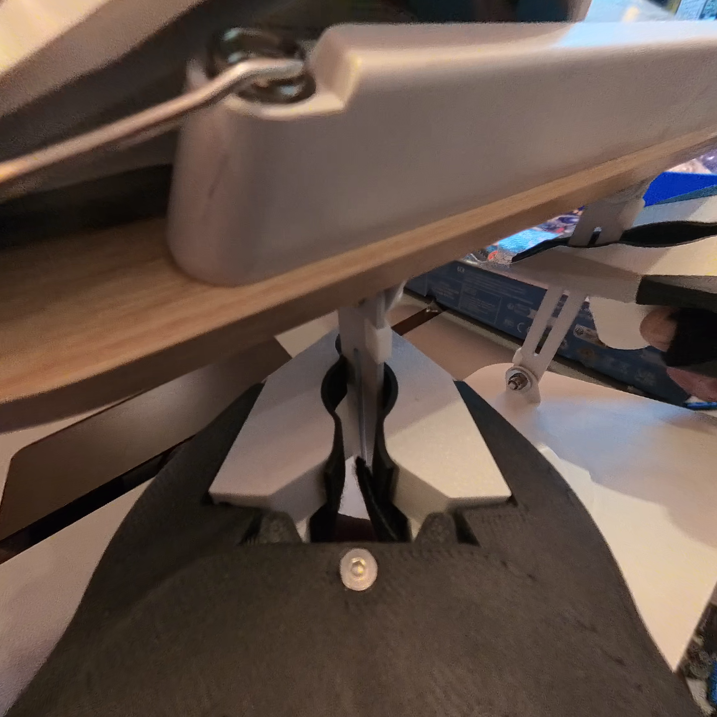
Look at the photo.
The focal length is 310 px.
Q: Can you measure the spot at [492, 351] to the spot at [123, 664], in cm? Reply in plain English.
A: The real-world distance between the spot at [492, 351] and the spot at [123, 664] is approximately 31.6cm.
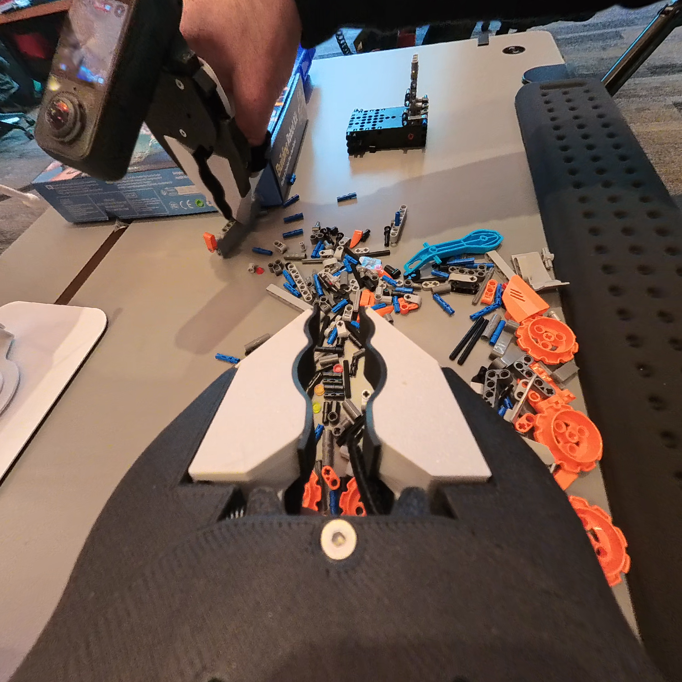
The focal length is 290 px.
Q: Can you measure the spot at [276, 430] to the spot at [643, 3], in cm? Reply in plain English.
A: The real-world distance between the spot at [276, 430] and the spot at [643, 3] is approximately 43.7cm.
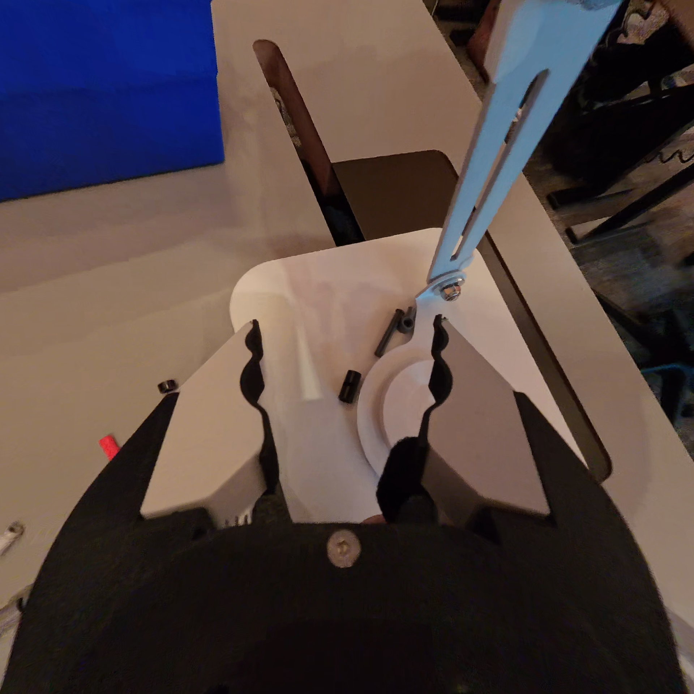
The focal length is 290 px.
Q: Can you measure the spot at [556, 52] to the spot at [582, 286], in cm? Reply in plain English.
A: The real-world distance between the spot at [556, 52] and the spot at [582, 286] is approximately 21.2cm.
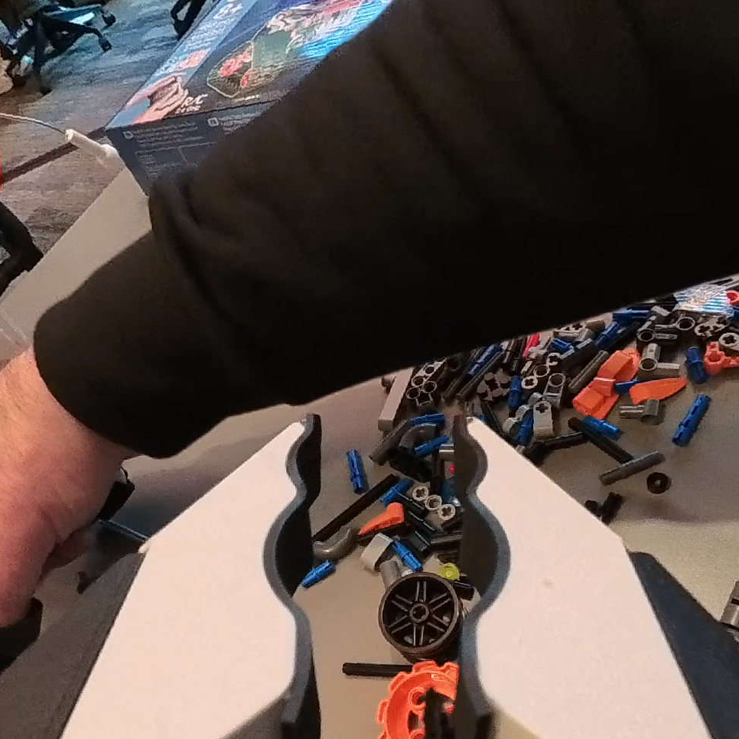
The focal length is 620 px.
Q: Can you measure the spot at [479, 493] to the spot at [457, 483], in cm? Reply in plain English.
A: The real-world distance between the spot at [479, 493] and the spot at [457, 483] is approximately 2.6cm.
